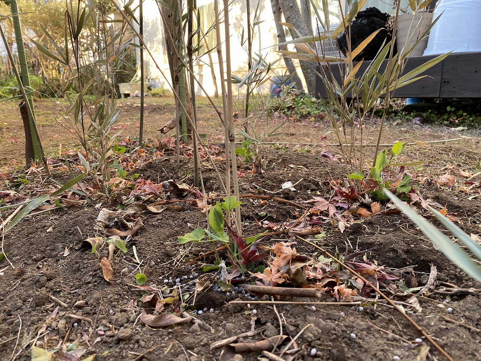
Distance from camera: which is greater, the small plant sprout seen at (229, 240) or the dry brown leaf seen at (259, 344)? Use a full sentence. Seen from the camera, of the small plant sprout seen at (229, 240) and the dry brown leaf seen at (259, 344) the further one is the small plant sprout.
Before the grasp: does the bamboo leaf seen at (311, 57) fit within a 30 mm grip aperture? Yes.
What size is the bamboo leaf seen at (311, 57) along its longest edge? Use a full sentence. Measured along its longest side, the bamboo leaf seen at (311, 57) is about 118 mm.
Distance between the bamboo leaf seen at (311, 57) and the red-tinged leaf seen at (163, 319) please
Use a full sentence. The distance from the bamboo leaf seen at (311, 57) to the red-tinged leaf seen at (163, 319) is 516 mm.
